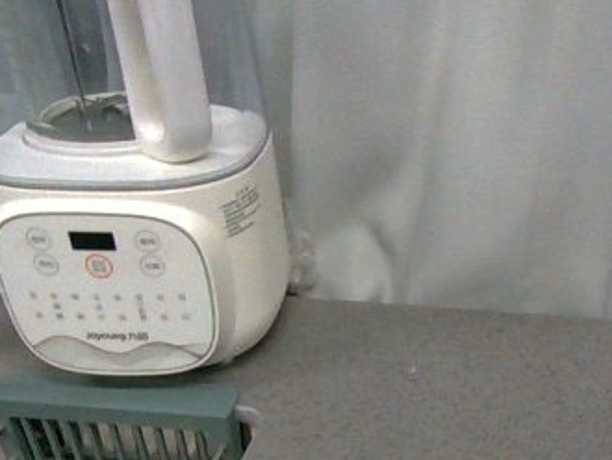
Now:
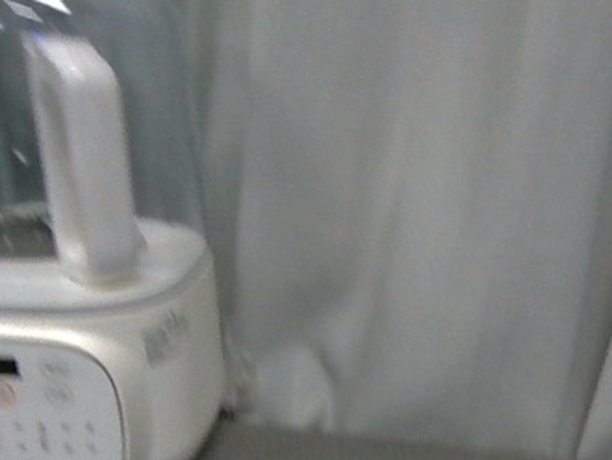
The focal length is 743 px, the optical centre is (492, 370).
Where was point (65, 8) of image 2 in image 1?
out of view
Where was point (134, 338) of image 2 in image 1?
[215, 211]
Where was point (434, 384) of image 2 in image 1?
[489, 252]
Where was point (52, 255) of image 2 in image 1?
[130, 136]
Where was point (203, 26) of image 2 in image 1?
out of view
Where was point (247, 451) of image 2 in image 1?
[317, 323]
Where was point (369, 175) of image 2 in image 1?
[418, 46]
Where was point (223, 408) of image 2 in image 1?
[289, 286]
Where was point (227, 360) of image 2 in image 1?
[289, 240]
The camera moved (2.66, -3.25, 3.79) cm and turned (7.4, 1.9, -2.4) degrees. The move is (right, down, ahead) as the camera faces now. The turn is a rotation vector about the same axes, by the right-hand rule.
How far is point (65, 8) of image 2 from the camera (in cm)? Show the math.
Match in image 1: out of view, so can't triangulate
Depth ≈ 46.6 cm
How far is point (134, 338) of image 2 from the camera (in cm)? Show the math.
Match in image 1: (215, 211)
Lens distortion: small
Without the rotation = (215, 211) rotated by (-7.4, -1.9, 2.4) degrees = (197, 296)
Shift in x = 197 - 134 = 63 px
Pixels from centre = 197 - 492 = -295 px
Depth = (focal length × move right - pixels from centre × move ahead) / shift = (743 × 2.66 - (-295) × 3.79) / 63 = (1976.38 - (-1118.05)) / 63 = 3094.43 / 63 = 49.1 cm
